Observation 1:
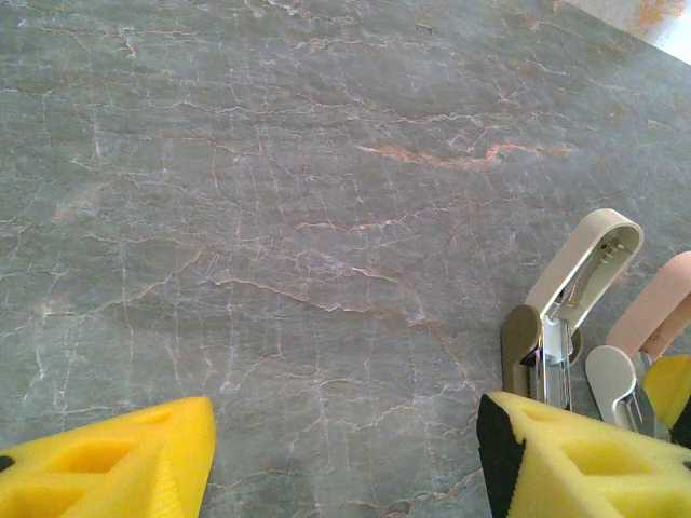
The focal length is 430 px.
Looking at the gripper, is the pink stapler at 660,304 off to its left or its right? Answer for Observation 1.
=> right
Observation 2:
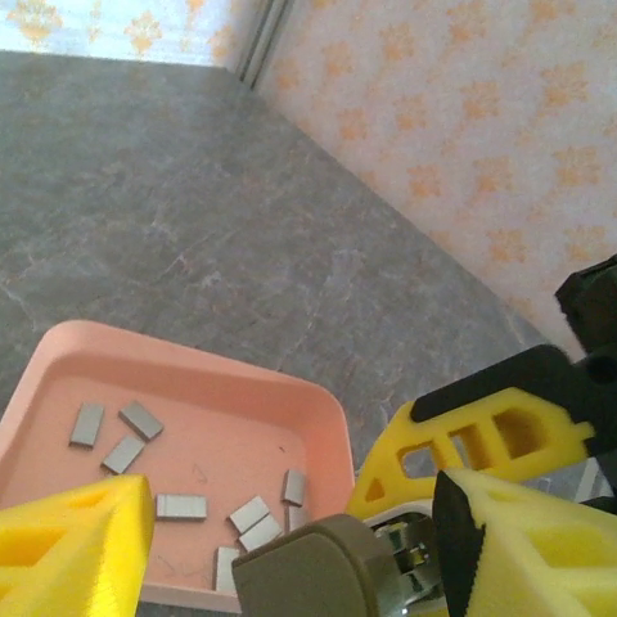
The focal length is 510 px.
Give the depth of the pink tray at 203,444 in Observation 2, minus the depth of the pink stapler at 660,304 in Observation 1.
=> 0.115 m
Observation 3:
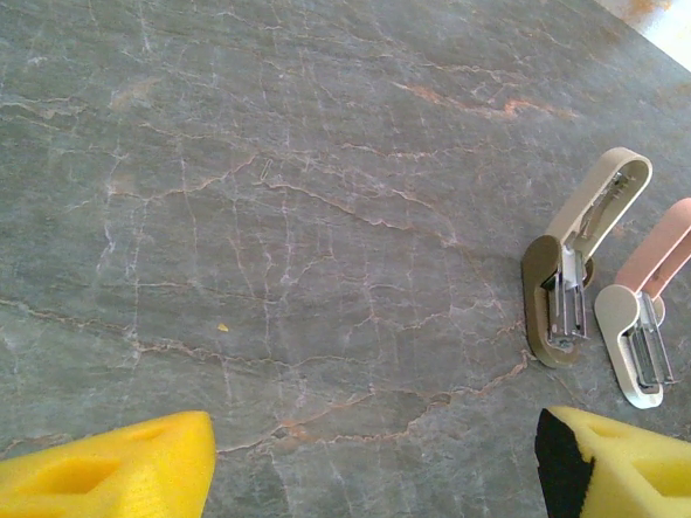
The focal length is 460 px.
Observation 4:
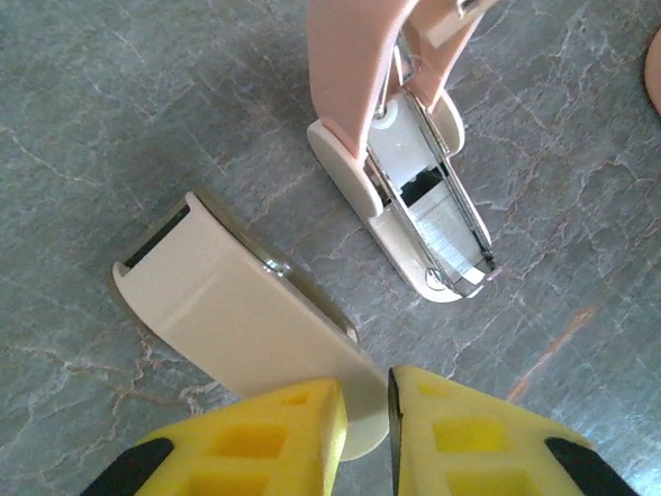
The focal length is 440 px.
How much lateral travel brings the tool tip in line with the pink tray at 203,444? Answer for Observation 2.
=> left: 0.055 m
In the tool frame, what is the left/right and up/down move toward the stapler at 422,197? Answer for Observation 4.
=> right: 0.014 m; up: 0.032 m
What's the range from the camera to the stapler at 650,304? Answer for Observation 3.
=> 0.258 m
